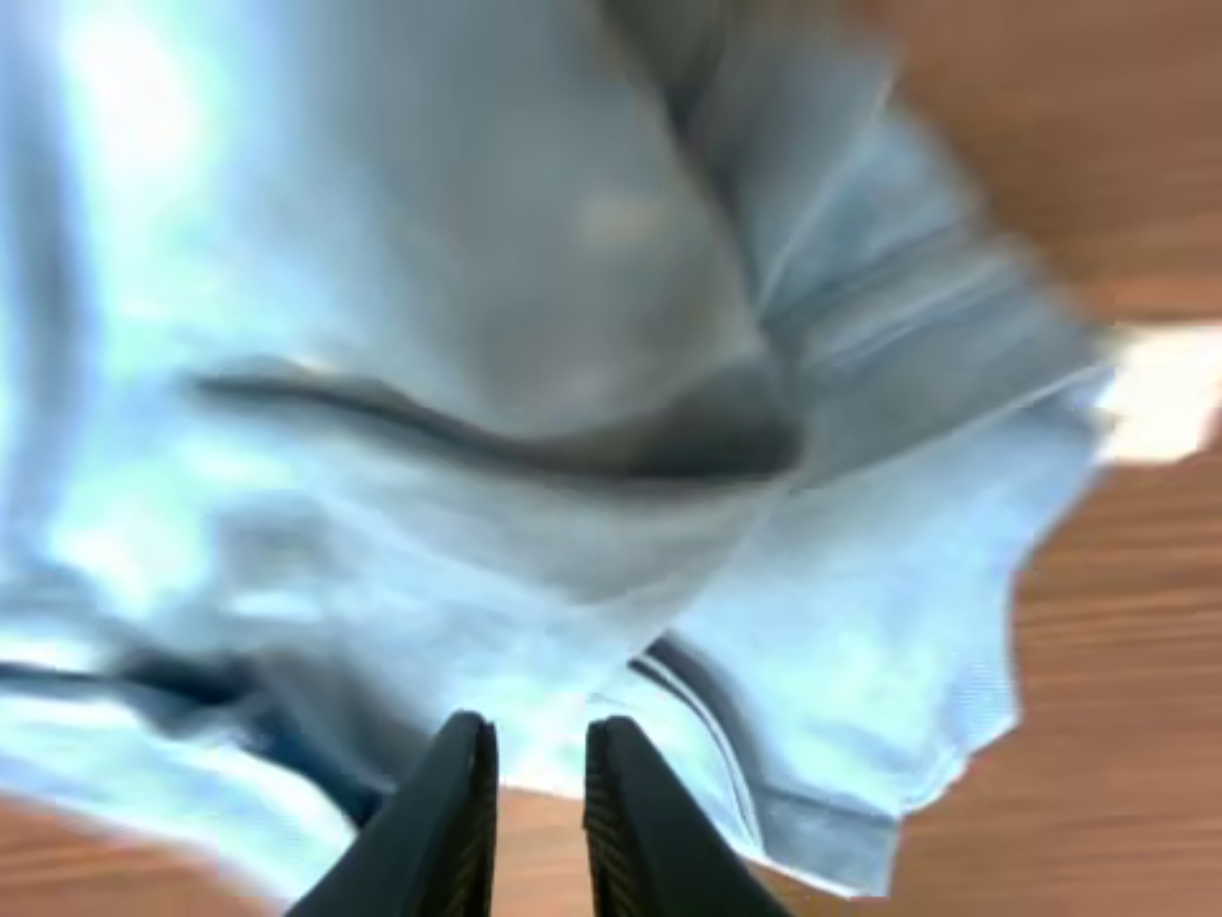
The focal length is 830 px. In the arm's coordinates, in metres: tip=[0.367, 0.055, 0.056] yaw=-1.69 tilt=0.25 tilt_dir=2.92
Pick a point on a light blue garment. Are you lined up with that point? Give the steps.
Light blue garment: at (439, 355)
Where the gripper would land: (546, 495)
Error right in the image ≈ -0.017 m
Error up in the image ≈ 0.020 m
Image right, in the arm's axes = (cos(yaw), sin(yaw)) = (cos(-1.69), sin(-1.69)) = (-0.119, -0.993)
Image up, in the arm's axes = (-sin(yaw), cos(yaw)) = (0.993, -0.119)
Move = error right · image right + error up · image up = -0.017 · (-0.119, -0.993) + 0.020 · (0.993, -0.119) = (0.022, 0.015) m
Target = tip + move = (0.367, 0.055) + (0.022, 0.015) = (0.389, 0.070) m
Distance to move = √(0.022² + 0.015²) = 0.027 m
Lined up (within 0.02 m)? 0.027 ≥ 0.02, so no
